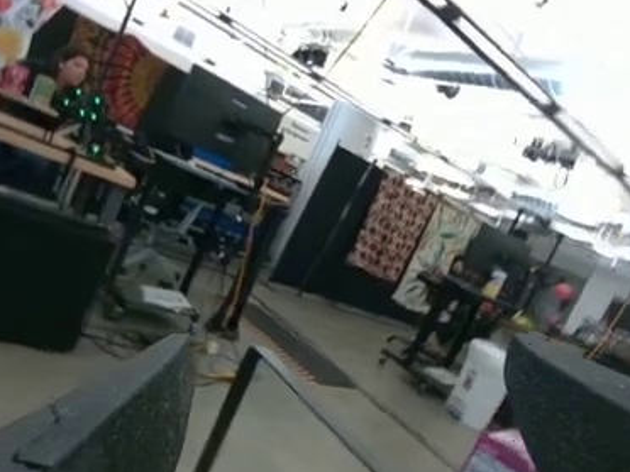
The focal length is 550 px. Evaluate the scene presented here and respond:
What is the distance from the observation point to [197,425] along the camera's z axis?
7.419 feet

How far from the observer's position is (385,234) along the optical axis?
184.87 inches

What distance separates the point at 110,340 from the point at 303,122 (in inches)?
110.65

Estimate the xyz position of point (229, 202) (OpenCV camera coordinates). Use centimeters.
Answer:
(-49.2, -19.1, 315.2)

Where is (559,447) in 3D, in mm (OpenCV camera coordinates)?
(40, 34, 87)

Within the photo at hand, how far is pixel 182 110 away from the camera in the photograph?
8.963 ft

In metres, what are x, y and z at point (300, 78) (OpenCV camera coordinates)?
(-0.127, -1.351, 4.792)

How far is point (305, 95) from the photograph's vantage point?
4837 mm

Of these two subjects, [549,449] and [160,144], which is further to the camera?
[160,144]

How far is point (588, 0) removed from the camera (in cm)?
341.8

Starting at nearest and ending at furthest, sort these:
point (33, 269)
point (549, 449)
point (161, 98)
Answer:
point (549, 449)
point (33, 269)
point (161, 98)

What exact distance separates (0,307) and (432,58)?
393.4 centimetres

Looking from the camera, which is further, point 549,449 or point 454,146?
point 454,146

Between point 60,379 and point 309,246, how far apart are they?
2.928 meters

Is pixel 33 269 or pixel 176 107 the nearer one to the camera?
pixel 33 269

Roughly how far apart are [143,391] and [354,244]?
15.942ft

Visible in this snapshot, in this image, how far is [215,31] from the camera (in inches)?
177.52

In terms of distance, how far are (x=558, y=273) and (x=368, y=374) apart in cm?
190.9

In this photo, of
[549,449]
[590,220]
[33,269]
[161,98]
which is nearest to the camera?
[549,449]

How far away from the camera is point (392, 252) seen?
4663mm

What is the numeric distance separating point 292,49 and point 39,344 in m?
3.315

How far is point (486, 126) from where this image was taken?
5004mm

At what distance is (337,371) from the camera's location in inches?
141.09
